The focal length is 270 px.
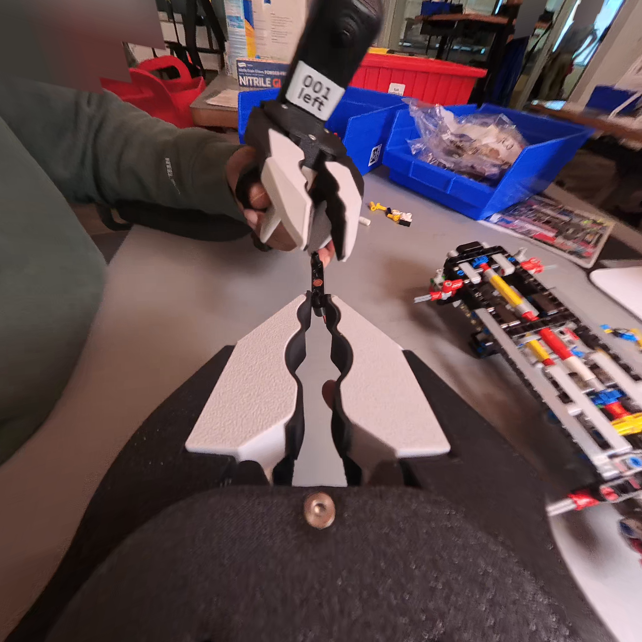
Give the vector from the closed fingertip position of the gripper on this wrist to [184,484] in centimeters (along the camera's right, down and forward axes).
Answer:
(-2.9, 4.9, -9.6)

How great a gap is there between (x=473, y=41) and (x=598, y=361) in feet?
13.838

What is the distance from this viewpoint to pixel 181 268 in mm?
286

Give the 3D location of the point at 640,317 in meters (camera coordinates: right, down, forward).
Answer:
(0.337, -0.004, 0.285)

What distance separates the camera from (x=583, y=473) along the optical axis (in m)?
0.176

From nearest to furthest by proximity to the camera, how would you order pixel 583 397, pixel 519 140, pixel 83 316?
pixel 583 397 < pixel 83 316 < pixel 519 140

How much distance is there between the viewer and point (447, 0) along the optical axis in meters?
2.857

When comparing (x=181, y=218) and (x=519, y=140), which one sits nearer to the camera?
(x=181, y=218)

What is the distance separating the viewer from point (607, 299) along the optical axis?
30.7 cm

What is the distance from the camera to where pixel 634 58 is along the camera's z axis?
3.161m

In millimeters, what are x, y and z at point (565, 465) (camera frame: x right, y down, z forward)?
(163, 96, 179)

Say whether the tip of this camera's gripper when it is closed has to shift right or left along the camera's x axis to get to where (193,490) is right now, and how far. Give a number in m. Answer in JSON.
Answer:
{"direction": "left", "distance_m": 0.026}

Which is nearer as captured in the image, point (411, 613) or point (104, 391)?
point (411, 613)

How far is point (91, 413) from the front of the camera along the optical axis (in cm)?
17.7

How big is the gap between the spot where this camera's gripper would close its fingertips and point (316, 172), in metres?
0.132

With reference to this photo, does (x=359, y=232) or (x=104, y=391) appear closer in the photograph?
(x=104, y=391)

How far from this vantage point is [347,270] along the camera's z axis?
305mm

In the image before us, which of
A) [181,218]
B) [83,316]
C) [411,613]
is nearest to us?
[411,613]

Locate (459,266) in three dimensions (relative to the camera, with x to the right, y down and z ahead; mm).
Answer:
(121, -48, 235)

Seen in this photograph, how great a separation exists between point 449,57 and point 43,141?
15.180 ft

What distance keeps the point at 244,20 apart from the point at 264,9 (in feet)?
0.341

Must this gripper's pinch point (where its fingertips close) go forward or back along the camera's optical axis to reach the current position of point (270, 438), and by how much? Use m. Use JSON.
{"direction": "back", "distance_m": 0.086}

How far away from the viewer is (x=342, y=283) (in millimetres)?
289

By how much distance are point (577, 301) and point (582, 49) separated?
20.126 feet

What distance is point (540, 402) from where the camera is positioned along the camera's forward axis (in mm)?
169

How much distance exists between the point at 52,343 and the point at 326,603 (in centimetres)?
24.2

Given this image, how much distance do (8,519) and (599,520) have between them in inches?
12.81
